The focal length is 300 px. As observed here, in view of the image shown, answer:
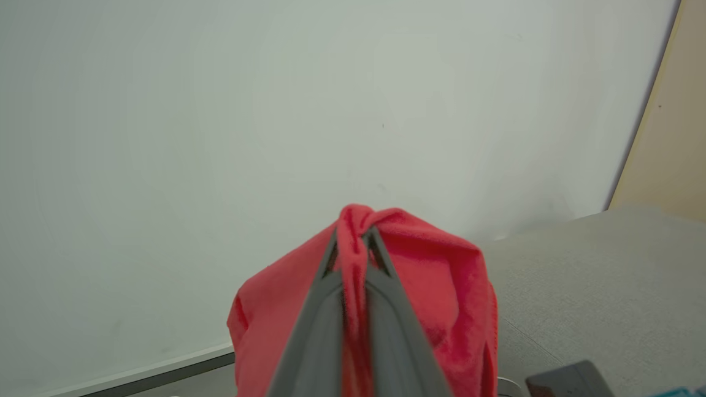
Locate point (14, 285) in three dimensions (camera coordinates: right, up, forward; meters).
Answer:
(-0.557, -0.146, 0.453)

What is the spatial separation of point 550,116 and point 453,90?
476mm

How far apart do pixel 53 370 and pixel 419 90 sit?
37.63 inches

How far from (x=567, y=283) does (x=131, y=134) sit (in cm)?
80.5

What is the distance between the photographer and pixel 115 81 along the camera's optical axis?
0.433 meters

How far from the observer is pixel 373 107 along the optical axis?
676 mm

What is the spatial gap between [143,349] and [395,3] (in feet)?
2.929

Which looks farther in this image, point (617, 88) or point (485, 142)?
point (617, 88)

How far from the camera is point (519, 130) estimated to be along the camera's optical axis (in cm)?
95.9

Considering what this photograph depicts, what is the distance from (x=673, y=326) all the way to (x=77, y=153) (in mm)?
968

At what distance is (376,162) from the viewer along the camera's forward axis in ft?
2.413

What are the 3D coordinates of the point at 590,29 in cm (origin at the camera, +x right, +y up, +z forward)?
(78.1, 55.4, 94.4)

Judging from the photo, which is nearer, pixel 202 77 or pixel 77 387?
pixel 202 77

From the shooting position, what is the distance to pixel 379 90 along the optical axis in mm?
667

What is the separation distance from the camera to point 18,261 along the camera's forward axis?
446mm

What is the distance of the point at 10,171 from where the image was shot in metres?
0.404

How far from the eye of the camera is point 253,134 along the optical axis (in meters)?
0.566

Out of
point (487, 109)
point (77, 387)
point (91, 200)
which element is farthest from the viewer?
point (487, 109)

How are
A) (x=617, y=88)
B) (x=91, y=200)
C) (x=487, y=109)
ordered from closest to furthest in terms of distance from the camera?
(x=91, y=200), (x=487, y=109), (x=617, y=88)

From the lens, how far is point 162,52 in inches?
17.68

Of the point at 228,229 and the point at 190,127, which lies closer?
the point at 190,127

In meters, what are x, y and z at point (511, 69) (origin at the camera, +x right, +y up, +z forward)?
(0.450, 0.368, 0.841)

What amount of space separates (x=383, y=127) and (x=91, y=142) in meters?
0.557
